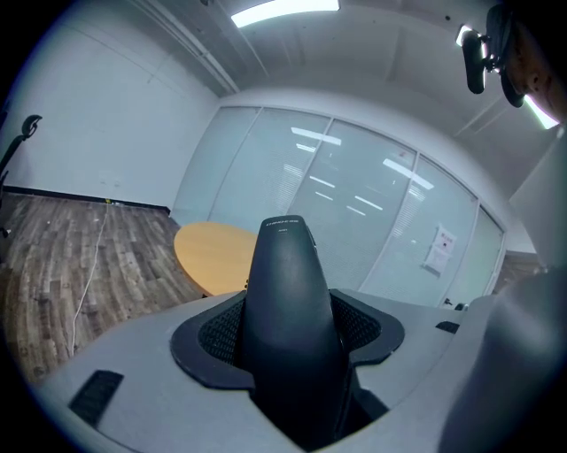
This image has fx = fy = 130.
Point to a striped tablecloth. This photo doesn't show any striped tablecloth.
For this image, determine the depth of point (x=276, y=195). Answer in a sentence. The camera is 1.47 metres from point (x=276, y=195).
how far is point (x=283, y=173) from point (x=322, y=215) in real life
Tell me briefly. approx 0.64 metres
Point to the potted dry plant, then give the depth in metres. No potted dry plant in view, so I can't say.
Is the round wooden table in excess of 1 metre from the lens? No.
